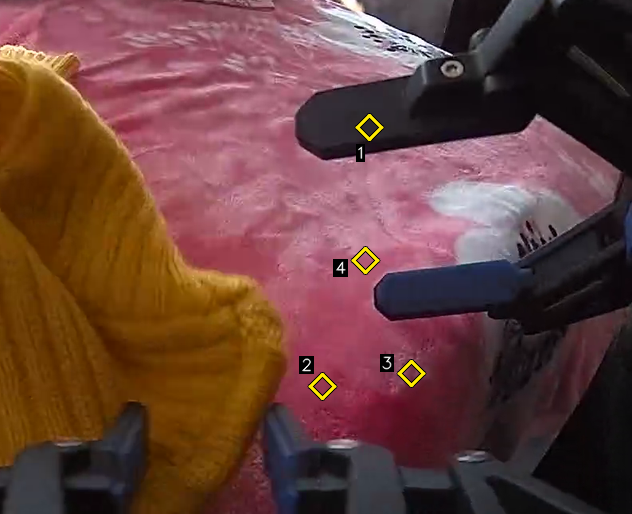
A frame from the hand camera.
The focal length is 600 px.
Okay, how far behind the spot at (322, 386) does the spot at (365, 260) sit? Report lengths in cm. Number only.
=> 7.0
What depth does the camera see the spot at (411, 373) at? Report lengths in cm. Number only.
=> 23.1
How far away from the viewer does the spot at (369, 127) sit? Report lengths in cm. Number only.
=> 12.8
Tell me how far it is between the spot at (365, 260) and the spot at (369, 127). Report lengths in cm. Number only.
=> 16.4
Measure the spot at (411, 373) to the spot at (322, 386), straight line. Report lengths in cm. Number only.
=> 3.8
